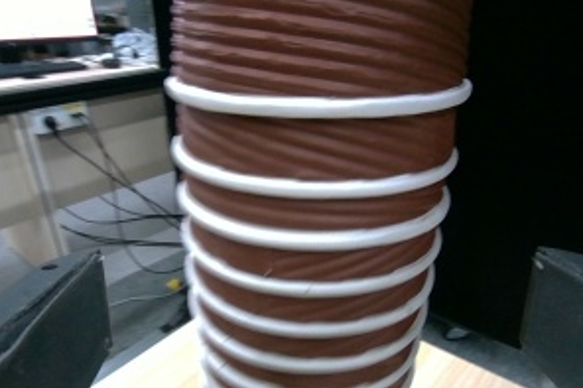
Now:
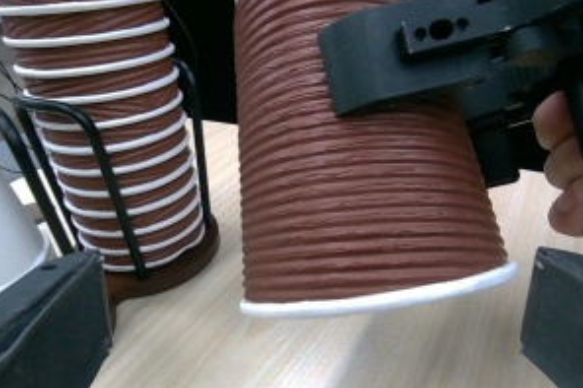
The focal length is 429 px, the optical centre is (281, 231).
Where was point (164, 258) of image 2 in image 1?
out of view
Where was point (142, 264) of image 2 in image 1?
out of view
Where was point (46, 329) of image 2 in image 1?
on the gripper
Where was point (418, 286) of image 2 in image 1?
out of view
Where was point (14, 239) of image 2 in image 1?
out of view
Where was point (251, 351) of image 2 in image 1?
out of view
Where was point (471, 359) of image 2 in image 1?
out of view
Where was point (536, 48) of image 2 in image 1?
out of view
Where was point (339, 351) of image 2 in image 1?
out of view
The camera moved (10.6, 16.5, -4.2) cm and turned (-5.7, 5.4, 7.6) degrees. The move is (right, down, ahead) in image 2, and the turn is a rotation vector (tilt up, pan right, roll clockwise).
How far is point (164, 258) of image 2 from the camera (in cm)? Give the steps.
Same point in image 1: out of view, so can't triangulate
Estimated depth ≈ 28.1 cm
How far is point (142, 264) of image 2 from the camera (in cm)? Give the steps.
Same point in image 1: out of view, so can't triangulate
Estimated depth ≈ 27.3 cm
